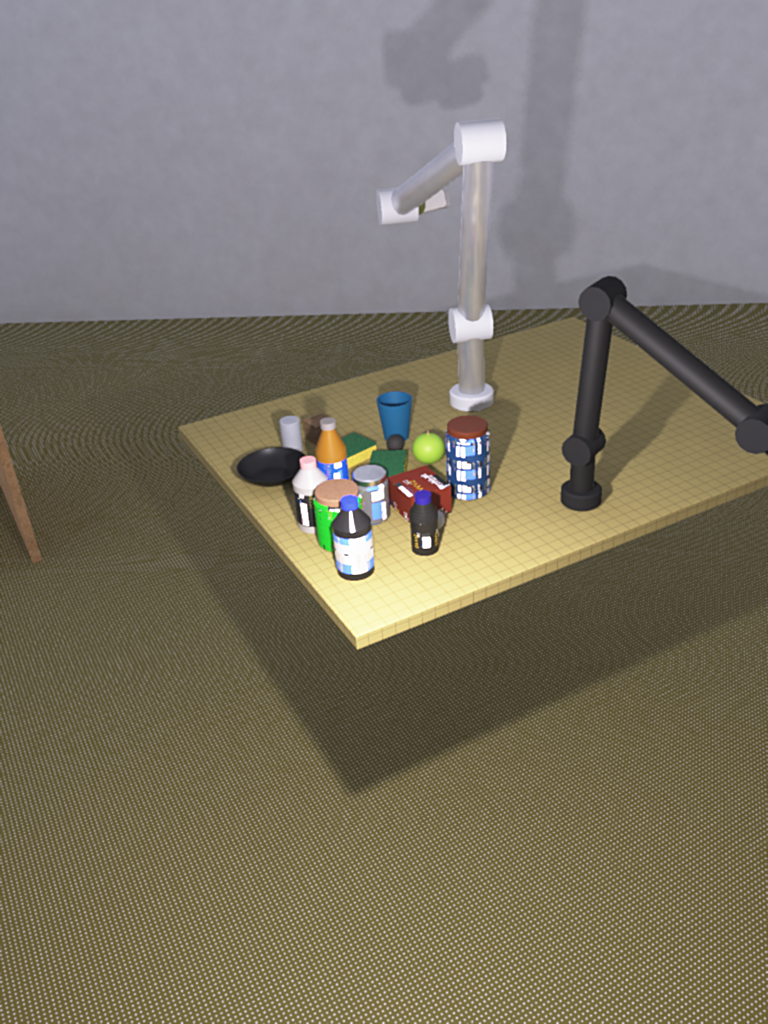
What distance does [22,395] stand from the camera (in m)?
4.647

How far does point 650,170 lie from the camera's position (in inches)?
187.93

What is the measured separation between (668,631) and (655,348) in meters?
1.477

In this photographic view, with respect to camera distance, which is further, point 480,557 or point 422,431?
point 422,431

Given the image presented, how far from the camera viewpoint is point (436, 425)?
2200 millimetres

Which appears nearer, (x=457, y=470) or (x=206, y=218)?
(x=457, y=470)

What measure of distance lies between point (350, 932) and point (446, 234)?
12.506 feet

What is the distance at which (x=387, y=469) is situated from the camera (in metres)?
1.959

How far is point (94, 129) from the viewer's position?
491.5cm

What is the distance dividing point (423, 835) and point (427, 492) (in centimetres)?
98.6

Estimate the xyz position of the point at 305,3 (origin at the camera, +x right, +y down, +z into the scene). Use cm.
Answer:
(-37.0, -239.9, 451.8)

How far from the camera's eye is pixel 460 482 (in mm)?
1889

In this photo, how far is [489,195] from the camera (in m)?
1.940

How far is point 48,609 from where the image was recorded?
3.151 metres

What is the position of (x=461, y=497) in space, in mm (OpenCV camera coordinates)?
(154, -29, 1906)

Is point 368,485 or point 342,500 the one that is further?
point 368,485

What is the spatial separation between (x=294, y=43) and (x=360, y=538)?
3.766m
